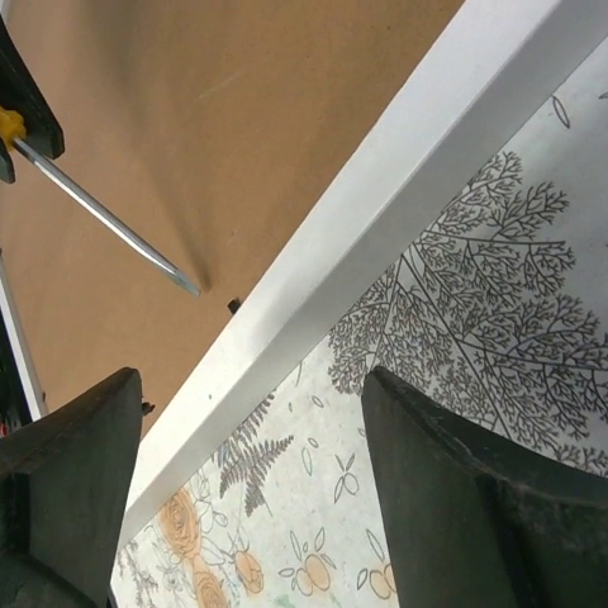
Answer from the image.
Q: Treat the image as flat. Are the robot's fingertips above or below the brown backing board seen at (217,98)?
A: below
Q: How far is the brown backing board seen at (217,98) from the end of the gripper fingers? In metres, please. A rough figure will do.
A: 0.10 m
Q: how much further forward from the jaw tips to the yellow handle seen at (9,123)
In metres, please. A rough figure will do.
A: 0.10 m
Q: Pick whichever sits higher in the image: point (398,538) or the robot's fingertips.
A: the robot's fingertips
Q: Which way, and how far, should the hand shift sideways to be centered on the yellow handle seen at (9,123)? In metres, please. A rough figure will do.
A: 0.09 m to the left
